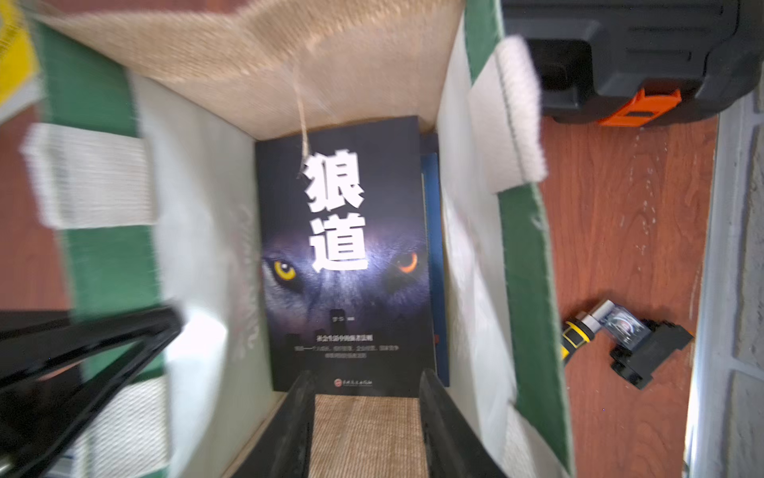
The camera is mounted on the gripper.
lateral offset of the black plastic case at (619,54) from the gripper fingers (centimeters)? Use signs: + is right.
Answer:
19.4
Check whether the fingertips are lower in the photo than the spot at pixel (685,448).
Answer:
nope
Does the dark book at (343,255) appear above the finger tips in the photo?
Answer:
yep
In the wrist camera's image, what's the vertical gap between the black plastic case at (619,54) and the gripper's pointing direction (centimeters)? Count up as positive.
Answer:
11.3
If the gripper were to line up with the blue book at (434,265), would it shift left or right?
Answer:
right
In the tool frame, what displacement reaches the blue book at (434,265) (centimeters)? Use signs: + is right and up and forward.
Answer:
(4.9, -3.1, 12.6)
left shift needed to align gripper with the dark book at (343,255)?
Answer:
yep
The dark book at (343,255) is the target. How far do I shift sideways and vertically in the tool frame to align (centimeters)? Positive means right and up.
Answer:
(-2.6, -2.4)
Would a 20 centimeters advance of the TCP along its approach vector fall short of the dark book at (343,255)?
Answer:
nope
